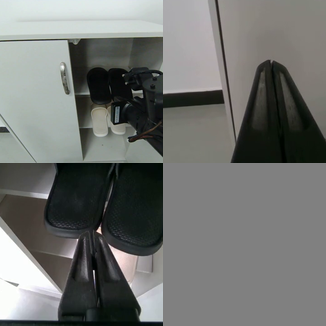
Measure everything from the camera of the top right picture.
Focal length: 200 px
camera to the spot at (311, 64) distance pls
Answer in centimeters. No need to be exact.
Answer: approximately 39 cm
In this photo, does the spot at (243, 77) lie less than 31 cm from the point the shot was taken from? (yes/no)
Answer: no
camera to the spot at (221, 114) distance pls
Answer in centimeters. No need to be exact.
Answer: approximately 86 cm
Estimate, in the real 3D scene, the distance from the spot at (246, 92) to the spot at (215, 1). Answer in centimeters. No need to be exact.
Answer: approximately 20 cm
Camera-to-spot at (246, 92) range, in centimeters? No need to be exact.
Answer: approximately 43 cm
Say which is nearer to the lens: the spot at (179, 162) or the spot at (215, 1).
Answer: the spot at (215, 1)
